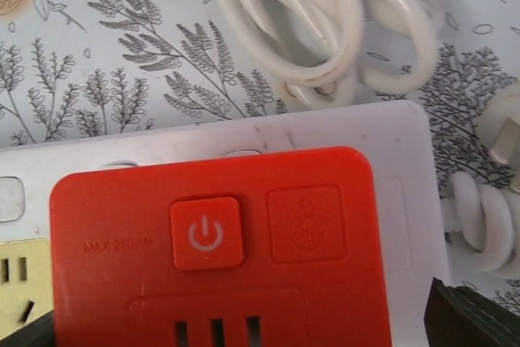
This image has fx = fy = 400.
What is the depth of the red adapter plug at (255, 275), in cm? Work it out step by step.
Physical span: about 5.6 cm
Endpoints: (54, 288), (381, 268)
Span in the image = sqrt((381 - 54)^2 + (288 - 268)^2) = 328 px
Distance from the camera = focal length * physical span / span in the image = 400 * 5.6 / 328 = 6.8 cm
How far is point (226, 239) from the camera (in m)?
0.07
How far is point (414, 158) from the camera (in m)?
0.12
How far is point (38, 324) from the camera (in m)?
0.07
